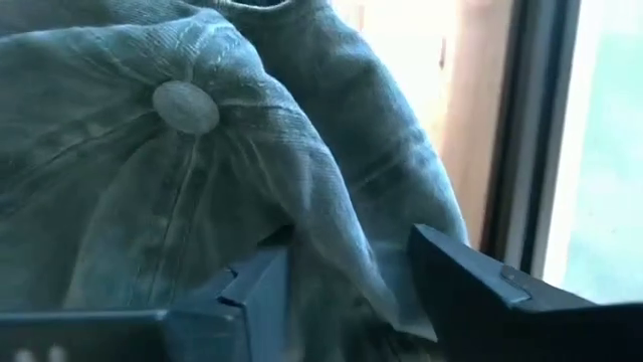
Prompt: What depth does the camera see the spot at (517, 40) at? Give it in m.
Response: 0.142 m

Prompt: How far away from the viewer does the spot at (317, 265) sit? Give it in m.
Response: 0.097 m

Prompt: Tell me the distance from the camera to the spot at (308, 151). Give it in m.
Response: 0.092 m

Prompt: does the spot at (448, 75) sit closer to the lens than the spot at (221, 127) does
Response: no

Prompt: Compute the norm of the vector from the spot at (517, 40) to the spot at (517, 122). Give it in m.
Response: 0.036 m

